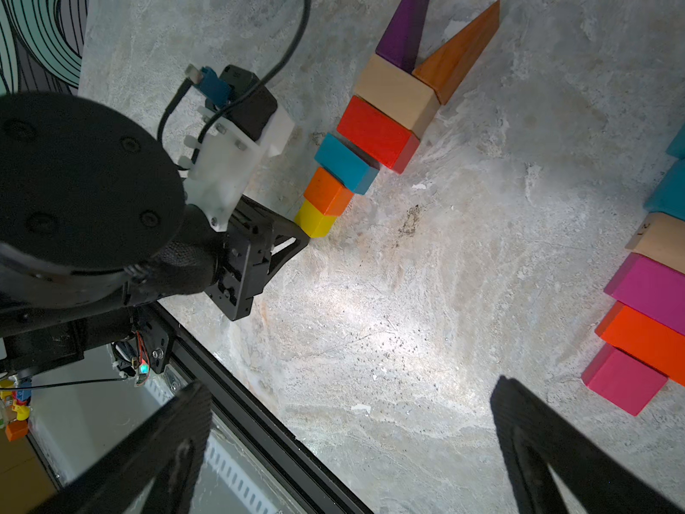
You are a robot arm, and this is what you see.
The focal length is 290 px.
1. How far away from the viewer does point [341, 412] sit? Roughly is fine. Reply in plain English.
The depth of point [341, 412] is 28cm.
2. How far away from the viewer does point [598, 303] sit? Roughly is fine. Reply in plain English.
The depth of point [598, 303] is 19cm.
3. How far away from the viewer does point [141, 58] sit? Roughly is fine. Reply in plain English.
The depth of point [141, 58] is 39cm.
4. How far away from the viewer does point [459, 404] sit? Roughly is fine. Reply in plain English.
The depth of point [459, 404] is 24cm.
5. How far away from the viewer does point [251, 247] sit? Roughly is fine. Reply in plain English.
The depth of point [251, 247] is 20cm.
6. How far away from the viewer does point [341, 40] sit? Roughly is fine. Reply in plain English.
The depth of point [341, 40] is 26cm.
